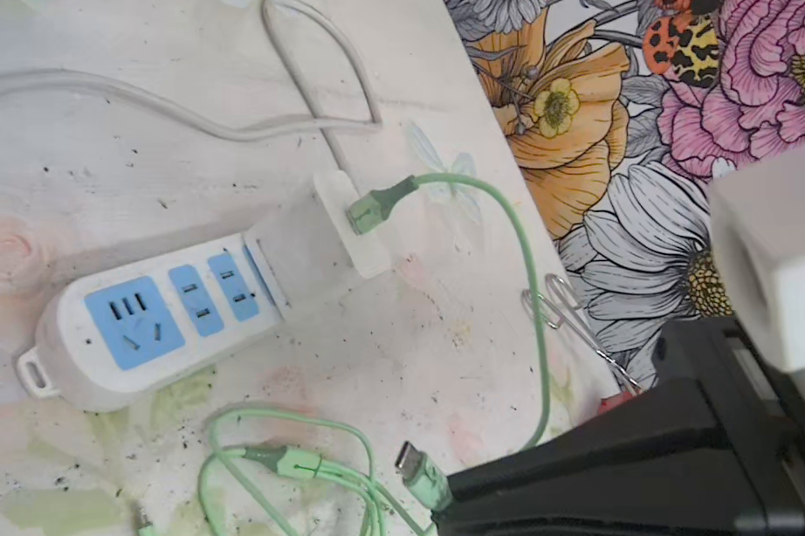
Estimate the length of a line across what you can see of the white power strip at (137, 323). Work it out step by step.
Physical size ≈ 15.4 cm
Endpoints: (21, 382), (345, 220)
Size in pixels = √((345 - 21)² + (382 - 220)²) = 362 px
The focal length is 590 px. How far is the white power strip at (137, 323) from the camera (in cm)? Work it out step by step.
Distance from the camera = focal length × physical size / size in pixels = 590 × 15.4 / 362 = 25.1 cm
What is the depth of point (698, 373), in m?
0.17
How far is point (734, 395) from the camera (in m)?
0.17
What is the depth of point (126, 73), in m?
0.33
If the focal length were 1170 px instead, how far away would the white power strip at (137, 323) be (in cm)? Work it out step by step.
Distance from the camera = focal length × physical size / size in pixels = 1170 × 15.4 / 362 = 49.8 cm
